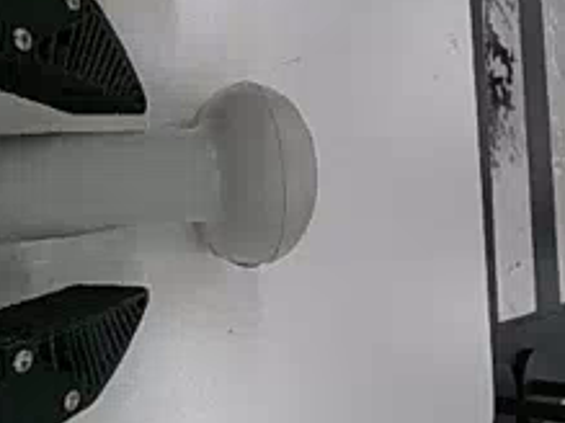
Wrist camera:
> Please estimate how far pixel 414,305 lies from pixel 81,256. [centimeters] Number only.
22.9
> If you measured straight from pixel 375,91 to pixel 419,197 with a ruler, what would you get, in centimeters? Number only.
8.1
> In this photo, does pixel 81,256 lie less than 50 cm from the point the shot was taken from? Return a boolean.
true
> How far does the camera sit from pixel 414,305, in centimeters? Number only.
36.8
> How far apart are pixel 496,220 and pixel 517,114 in real space, point to point, in centimeters? Number only.
55.3
> Is pixel 496,220 further back in the scene than pixel 60,125? Return a boolean.
true
> Pixel 517,114 is further than pixel 375,91 by how much, in centimeters? Number only.
207.7
> What depth would a depth sensor at the camera report for pixel 419,197, in centimeters? Number only.
38.1
